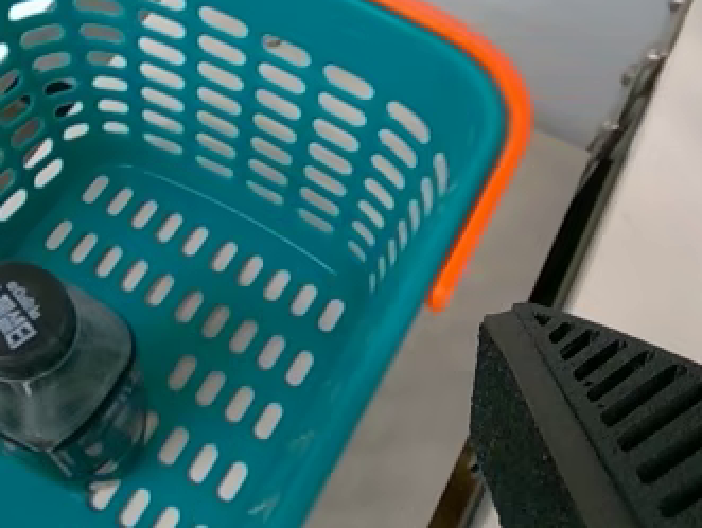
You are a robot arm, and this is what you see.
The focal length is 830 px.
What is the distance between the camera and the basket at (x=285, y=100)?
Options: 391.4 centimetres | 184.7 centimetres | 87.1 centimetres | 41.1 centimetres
41.1 centimetres

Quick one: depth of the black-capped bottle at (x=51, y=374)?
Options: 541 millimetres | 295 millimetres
295 millimetres

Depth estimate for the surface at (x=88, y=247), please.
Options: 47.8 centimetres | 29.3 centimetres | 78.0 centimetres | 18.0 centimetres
47.8 centimetres

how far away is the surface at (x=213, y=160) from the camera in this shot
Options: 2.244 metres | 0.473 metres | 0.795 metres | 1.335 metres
0.473 metres

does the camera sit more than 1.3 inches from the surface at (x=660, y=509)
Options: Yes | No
Yes

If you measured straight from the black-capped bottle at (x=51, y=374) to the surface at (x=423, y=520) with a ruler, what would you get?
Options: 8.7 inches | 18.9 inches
8.7 inches

